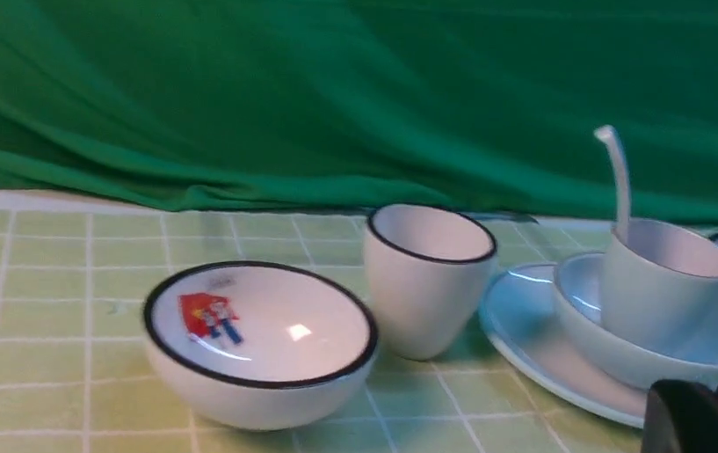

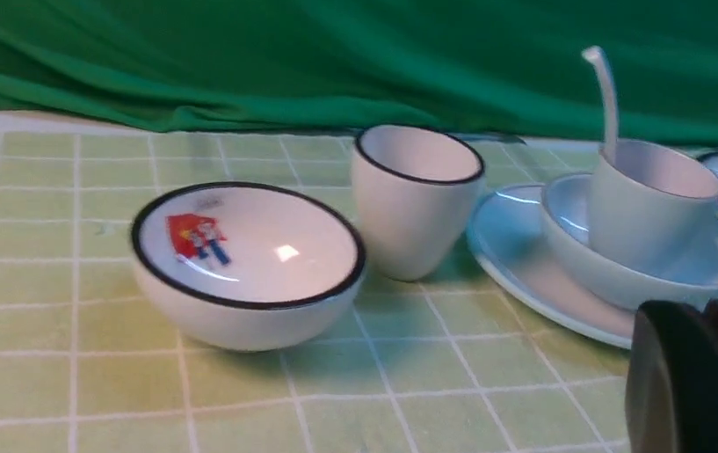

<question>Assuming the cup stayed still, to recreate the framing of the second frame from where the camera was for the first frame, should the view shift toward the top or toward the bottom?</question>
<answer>Toward the bottom</answer>
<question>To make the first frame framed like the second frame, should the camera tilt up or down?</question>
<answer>Down</answer>
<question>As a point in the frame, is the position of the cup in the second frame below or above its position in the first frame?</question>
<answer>Above</answer>
